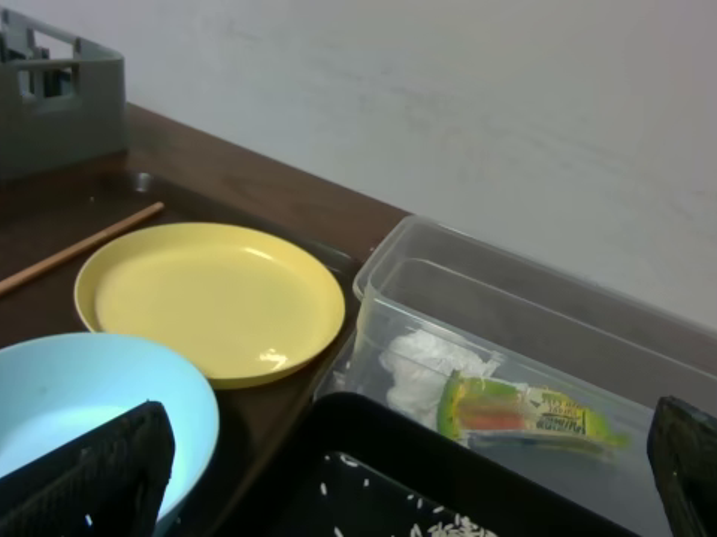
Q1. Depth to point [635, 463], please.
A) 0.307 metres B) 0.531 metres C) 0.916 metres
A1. A

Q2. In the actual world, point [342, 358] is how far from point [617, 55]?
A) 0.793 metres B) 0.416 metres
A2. B

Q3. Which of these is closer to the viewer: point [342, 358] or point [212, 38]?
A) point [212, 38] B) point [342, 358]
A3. B

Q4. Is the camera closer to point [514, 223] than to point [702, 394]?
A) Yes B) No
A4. B

